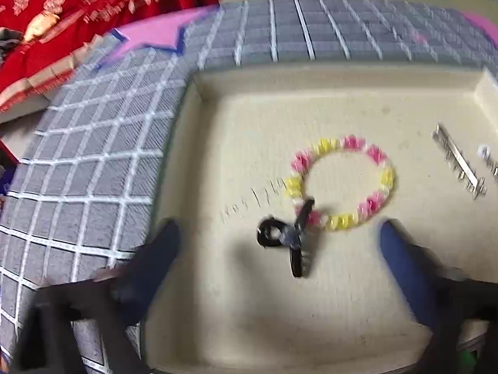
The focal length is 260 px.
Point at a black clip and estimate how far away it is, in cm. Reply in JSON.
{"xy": [289, 235], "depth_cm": 12.6}
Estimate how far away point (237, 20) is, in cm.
32.3
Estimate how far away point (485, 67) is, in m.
0.191
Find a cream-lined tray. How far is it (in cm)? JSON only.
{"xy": [231, 320], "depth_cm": 11.5}
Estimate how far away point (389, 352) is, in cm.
9.7
